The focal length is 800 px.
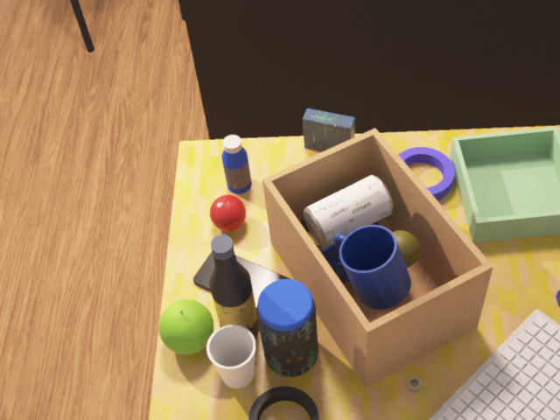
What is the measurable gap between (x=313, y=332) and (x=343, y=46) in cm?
79.7

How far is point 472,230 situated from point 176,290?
0.49 metres

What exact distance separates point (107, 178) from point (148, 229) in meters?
0.27

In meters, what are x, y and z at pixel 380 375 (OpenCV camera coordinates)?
(0.146, 0.242, 1.174)

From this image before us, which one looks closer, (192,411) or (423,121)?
(192,411)

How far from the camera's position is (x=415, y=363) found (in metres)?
1.20

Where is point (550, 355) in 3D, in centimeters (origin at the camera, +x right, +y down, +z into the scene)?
(39.5, 21.2, 117.3)

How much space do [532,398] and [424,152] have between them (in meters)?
0.47

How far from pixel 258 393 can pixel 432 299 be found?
11.89 inches

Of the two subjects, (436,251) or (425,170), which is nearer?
(436,251)

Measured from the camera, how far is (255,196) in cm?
141.2

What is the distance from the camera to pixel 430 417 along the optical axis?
3.717 ft

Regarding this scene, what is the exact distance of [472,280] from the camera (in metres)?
1.09

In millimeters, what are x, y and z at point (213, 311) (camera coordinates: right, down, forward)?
(-105, 160, 1277)

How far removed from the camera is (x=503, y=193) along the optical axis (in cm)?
137.4

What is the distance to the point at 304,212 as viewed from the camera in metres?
1.20

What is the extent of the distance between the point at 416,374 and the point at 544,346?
192 mm

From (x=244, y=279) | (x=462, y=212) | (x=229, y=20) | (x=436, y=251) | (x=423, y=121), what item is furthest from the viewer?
(x=423, y=121)

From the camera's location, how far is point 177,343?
1.18 meters

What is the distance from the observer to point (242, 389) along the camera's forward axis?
119.2 centimetres

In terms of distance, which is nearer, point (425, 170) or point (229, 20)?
point (425, 170)

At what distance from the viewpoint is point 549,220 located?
50.71 inches

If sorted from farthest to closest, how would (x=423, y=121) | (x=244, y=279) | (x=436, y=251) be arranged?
(x=423, y=121) > (x=436, y=251) > (x=244, y=279)
